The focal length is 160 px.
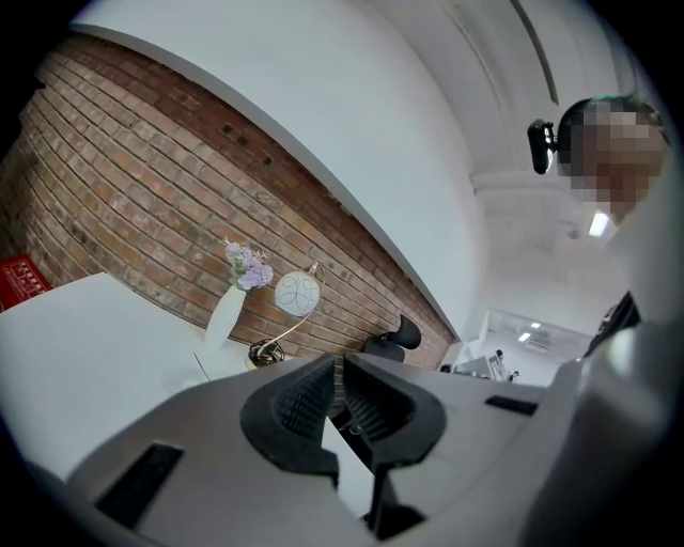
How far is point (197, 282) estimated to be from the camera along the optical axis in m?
0.430

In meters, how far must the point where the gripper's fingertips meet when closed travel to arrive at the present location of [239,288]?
0.449

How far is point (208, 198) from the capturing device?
409 mm

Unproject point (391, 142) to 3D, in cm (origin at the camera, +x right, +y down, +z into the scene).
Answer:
(22.9, -60.7, 61.1)

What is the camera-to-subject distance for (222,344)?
42.8 centimetres

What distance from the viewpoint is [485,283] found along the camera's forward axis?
2308 millimetres

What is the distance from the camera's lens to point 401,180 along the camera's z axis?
68.4 cm

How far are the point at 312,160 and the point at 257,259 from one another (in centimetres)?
37.0

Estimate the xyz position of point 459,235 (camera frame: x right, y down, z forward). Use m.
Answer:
(1.030, -0.334, 1.228)

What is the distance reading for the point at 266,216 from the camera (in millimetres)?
529

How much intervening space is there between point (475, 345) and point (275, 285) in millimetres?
4028

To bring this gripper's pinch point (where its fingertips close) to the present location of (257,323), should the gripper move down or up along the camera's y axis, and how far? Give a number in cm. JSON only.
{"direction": "down", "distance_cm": 14.1}

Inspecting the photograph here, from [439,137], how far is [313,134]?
1068 mm

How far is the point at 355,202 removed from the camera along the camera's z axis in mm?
586

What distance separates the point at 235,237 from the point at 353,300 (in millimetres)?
603

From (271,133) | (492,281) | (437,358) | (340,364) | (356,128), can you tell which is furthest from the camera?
(492,281)

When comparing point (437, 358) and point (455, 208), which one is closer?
point (455, 208)

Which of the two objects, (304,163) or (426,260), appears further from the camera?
(426,260)

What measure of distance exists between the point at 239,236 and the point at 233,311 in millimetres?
250

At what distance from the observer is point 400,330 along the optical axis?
819 millimetres

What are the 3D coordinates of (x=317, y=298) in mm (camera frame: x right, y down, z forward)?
(-73, 77, 478)

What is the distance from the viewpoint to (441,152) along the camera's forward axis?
89.4cm

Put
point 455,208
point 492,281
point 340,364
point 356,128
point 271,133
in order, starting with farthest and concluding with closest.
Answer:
point 492,281, point 455,208, point 340,364, point 356,128, point 271,133

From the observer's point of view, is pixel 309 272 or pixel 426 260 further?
pixel 426 260

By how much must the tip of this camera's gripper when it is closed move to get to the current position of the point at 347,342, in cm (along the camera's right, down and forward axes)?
(2.3, 33.6, 75.4)

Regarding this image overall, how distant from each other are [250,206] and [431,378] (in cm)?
62.6

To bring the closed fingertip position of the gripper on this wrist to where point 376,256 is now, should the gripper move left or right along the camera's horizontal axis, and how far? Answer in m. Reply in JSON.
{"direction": "right", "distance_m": 0.180}
